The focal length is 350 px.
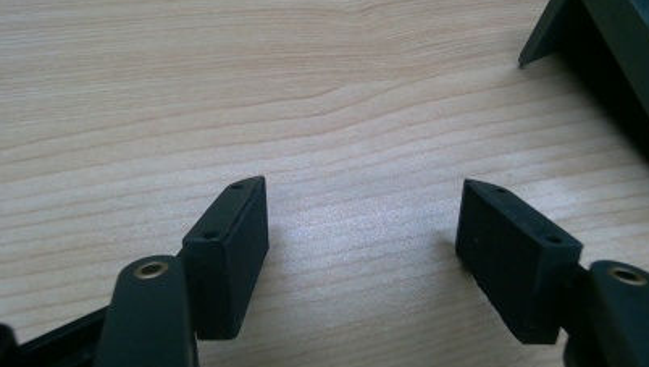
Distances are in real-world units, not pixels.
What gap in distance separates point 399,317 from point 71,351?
76mm

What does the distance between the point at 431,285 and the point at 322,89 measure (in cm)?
8.5

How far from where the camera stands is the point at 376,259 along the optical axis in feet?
0.353

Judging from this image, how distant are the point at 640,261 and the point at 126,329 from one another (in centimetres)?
13.9

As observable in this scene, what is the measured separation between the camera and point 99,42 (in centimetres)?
15.7

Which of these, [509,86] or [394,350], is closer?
[394,350]

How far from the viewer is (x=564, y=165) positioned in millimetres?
124

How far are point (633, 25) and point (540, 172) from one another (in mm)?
51

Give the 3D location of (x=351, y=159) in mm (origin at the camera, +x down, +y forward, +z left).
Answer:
(-9, 126, -10)

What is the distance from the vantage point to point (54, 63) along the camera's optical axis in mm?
150

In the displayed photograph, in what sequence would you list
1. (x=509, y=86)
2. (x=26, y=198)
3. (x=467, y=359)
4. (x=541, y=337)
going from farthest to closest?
(x=509, y=86), (x=26, y=198), (x=467, y=359), (x=541, y=337)

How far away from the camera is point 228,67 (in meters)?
0.149

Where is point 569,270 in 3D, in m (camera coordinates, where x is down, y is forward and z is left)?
(0.016, 0.063, -0.045)

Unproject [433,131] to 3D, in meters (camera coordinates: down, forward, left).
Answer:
(-0.020, 0.132, -0.041)

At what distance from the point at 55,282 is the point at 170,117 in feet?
0.217

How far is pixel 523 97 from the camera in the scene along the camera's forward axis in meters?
0.140

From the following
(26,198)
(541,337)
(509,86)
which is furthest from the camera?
(509,86)

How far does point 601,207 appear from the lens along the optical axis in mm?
116

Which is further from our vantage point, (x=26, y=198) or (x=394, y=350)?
(x=26, y=198)

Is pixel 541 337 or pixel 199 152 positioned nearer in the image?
pixel 541 337

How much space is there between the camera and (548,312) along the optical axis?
66 millimetres

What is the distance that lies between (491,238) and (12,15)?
0.223m

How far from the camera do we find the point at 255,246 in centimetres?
8.3
